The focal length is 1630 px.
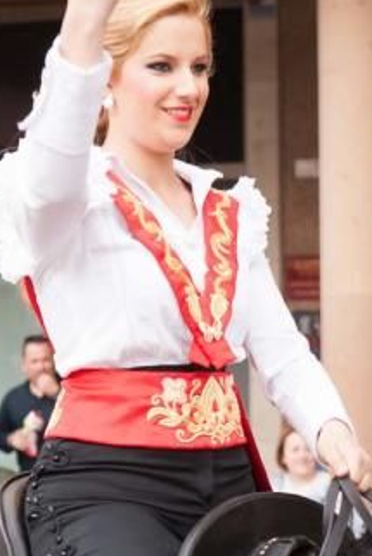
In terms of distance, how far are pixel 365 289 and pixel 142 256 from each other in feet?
21.6

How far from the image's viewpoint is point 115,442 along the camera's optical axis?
10.7 ft

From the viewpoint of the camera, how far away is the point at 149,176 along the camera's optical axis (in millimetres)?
3419

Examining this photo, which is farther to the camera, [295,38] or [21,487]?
[295,38]

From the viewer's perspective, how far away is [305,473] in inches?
326

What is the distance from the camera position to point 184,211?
3.48m

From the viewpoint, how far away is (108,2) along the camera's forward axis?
289 cm

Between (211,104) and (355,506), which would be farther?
(211,104)

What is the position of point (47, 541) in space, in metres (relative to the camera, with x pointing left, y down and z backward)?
(0.28, 0.53, -3.25)

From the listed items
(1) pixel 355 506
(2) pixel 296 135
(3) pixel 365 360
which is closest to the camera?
(1) pixel 355 506

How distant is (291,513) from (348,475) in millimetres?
226

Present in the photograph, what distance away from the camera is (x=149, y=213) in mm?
3319

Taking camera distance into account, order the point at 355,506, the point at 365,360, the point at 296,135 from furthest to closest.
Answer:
the point at 296,135
the point at 365,360
the point at 355,506

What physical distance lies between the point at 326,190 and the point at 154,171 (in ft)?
21.3

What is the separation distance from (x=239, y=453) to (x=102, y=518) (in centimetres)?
39

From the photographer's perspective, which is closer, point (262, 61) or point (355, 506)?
point (355, 506)

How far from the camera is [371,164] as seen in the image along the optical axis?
970 cm

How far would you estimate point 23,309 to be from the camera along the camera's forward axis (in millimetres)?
14914

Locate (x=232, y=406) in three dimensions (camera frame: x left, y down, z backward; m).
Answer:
(-0.10, 0.27, -3.40)

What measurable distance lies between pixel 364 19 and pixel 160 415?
22.5ft

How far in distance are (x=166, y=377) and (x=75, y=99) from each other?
0.66 m

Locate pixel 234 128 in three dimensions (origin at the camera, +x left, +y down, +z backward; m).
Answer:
(-0.41, -1.27, -13.87)

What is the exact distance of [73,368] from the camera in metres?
3.29
